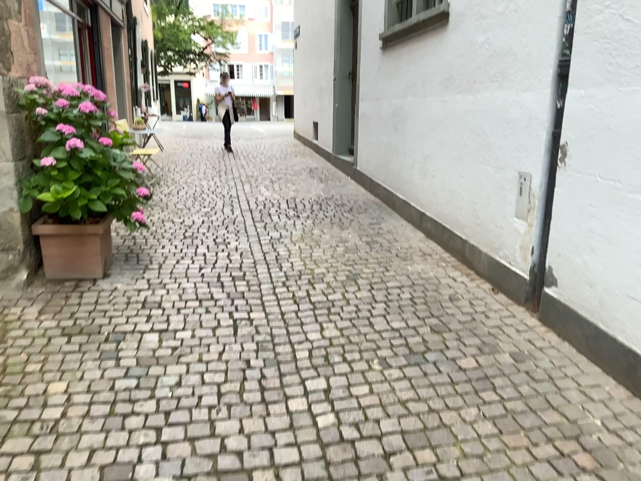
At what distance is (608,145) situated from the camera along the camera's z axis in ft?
8.20

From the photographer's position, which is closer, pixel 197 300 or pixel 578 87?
pixel 578 87

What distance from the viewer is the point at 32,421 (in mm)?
2207

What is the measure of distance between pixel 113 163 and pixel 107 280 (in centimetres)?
82

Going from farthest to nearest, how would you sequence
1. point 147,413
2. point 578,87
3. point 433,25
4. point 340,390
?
point 433,25, point 578,87, point 340,390, point 147,413

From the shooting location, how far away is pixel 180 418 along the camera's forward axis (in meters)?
2.26

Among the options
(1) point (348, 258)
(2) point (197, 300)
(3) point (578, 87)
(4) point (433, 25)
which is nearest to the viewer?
(3) point (578, 87)

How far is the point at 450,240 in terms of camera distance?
4301 mm

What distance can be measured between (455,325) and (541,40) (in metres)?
1.69

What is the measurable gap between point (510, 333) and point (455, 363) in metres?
0.49

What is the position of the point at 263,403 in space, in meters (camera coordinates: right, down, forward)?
(-0.24, 0.73, 2.39)

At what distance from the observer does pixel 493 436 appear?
7.02 ft

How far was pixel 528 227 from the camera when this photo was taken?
3188mm

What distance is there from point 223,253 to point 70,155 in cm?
144

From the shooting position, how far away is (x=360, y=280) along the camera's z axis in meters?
3.79

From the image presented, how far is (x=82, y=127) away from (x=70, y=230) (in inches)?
28.6

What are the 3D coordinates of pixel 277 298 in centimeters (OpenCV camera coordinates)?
(-25, 38, 353)

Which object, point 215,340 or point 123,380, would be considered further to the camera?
point 215,340

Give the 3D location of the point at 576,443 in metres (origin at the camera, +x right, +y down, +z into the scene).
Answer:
(1.02, 0.79, 2.08)

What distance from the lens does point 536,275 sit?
3113 millimetres

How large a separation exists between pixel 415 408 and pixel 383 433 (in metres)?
0.23

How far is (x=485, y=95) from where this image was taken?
369 centimetres

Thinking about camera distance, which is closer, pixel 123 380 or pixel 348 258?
pixel 123 380
